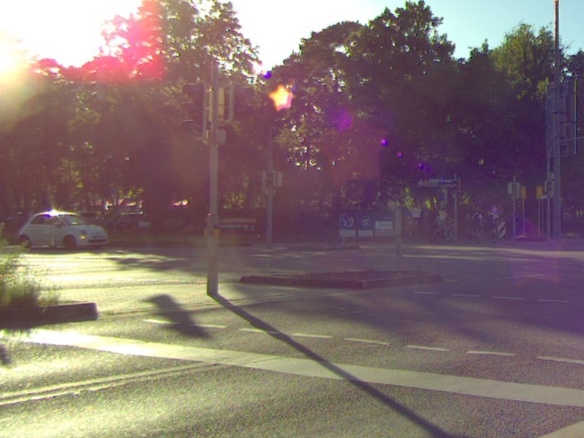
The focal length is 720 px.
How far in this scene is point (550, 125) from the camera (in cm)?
3943

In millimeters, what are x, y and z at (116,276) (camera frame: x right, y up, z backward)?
(-3211, -1040, -15002)

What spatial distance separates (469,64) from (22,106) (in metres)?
43.3

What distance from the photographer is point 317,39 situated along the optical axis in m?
66.8

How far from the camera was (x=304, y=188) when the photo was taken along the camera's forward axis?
162 feet

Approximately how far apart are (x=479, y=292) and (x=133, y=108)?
148 ft

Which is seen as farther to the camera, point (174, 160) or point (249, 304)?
point (174, 160)

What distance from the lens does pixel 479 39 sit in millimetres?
55434

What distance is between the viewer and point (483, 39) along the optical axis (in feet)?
181

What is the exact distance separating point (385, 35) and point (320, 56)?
1013 cm

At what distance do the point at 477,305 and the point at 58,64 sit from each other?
75.8 meters

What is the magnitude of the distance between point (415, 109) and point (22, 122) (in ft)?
130

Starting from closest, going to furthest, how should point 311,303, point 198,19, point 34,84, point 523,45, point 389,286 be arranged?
point 311,303 < point 389,286 < point 198,19 < point 523,45 < point 34,84

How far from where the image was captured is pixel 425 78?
181 feet

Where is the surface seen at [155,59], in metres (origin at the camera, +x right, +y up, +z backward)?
(-9.75, 11.42, -57.19)

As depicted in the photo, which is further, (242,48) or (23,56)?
(23,56)

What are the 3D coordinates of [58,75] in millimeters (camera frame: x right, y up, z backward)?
(-22000, 13600, -77170)

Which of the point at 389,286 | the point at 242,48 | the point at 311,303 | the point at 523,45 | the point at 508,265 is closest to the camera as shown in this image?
the point at 311,303

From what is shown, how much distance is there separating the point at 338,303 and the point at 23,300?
3.82 m

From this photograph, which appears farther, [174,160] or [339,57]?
[339,57]

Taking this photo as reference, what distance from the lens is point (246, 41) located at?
5579cm

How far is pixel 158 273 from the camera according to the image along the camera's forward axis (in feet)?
51.4

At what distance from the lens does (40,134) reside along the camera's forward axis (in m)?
75.0
